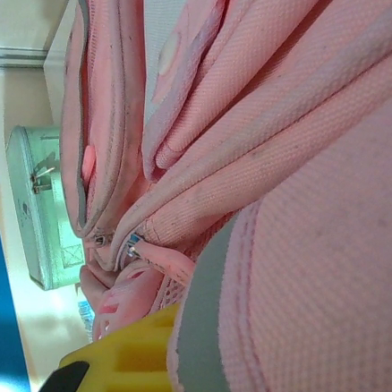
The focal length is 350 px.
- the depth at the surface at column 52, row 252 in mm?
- 499 millimeters
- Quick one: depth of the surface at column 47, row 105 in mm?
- 730 millimeters
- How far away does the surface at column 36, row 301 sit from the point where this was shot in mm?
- 684 millimeters
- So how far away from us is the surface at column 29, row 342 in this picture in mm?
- 671 millimeters
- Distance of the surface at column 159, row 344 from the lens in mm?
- 71 millimeters
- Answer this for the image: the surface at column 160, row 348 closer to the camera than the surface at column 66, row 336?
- Yep
